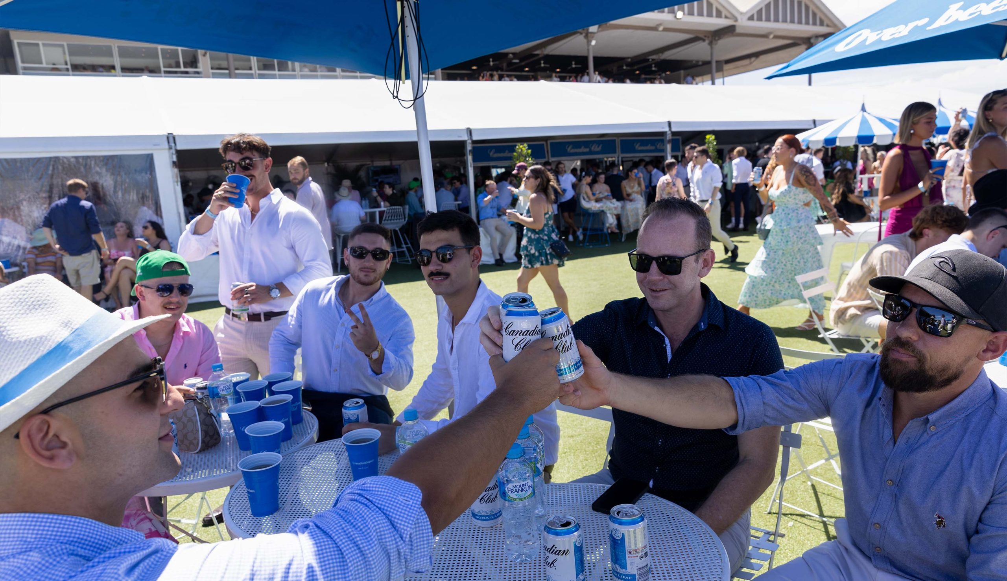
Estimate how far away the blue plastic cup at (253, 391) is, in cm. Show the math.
Edges: (235, 389), (267, 389)
Real size ≈ 14.2 cm
Size in the image = 267 - 235 = 32 px
Focal length ≈ 580 px
Distance from the camera = focal length · real size / size in the image = 580 · 14.2 / 32 = 257.4 cm
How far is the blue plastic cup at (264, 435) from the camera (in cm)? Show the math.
Edges: (244, 430), (283, 430)
Real size ≈ 15.0 cm
Size in the image = 283 - 244 = 39 px
Distance from the camera = focal length · real size / size in the image = 580 · 15.0 / 39 = 223.1 cm
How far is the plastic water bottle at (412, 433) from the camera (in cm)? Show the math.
Edges: (396, 446), (424, 425)
Real size ≈ 13.1 cm
Size in the image = √((424 - 396)² + (446 - 425)²) = 35 px
Distance from the camera = focal length · real size / size in the image = 580 · 13.1 / 35 = 217.1 cm
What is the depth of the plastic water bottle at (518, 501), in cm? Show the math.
Edges: (513, 443), (525, 562)
Real size ≈ 35.8 cm
Size in the image = √((525 - 513)² + (562 - 443)²) = 120 px
Distance from the camera = focal length · real size / size in the image = 580 · 35.8 / 120 = 173.0 cm
